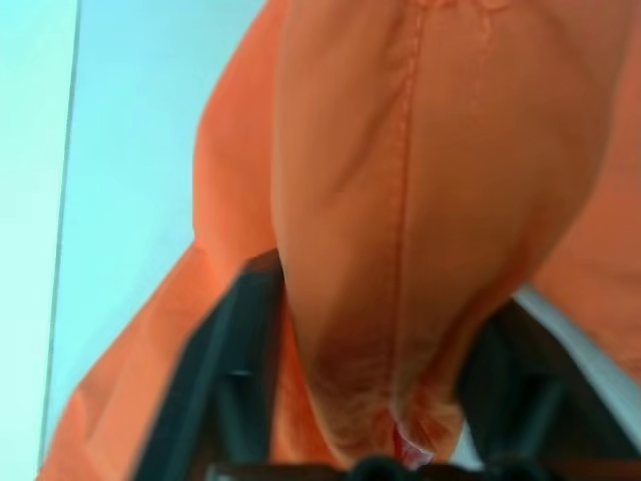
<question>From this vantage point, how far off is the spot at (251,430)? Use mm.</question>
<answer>~67 mm</answer>
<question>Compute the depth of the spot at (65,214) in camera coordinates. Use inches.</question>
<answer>~9.7 in</answer>
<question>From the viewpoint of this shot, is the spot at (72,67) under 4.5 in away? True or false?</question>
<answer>false</answer>
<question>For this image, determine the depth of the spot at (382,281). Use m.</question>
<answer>~0.064 m</answer>
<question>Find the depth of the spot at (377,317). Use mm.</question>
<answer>~67 mm</answer>
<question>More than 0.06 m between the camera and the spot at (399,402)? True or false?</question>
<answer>true</answer>
